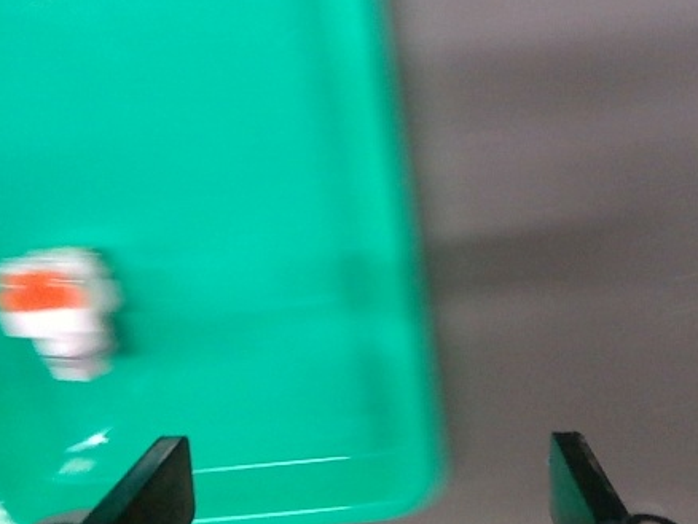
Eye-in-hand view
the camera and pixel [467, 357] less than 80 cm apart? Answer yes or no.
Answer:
yes
